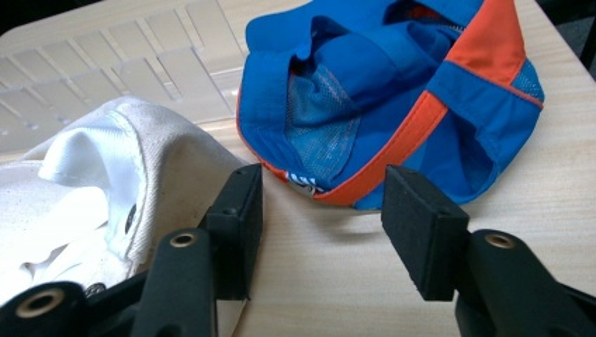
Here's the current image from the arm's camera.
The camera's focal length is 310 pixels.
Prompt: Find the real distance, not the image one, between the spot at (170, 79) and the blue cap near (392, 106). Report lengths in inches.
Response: 6.1 in.

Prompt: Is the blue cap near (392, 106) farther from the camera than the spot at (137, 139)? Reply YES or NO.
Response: YES.

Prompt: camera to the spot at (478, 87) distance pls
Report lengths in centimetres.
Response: 14.7 cm.

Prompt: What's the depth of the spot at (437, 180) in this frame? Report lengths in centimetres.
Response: 15.7 cm.

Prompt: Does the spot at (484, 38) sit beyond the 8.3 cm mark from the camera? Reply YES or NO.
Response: YES.

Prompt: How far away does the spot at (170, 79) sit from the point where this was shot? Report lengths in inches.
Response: 8.6 in.

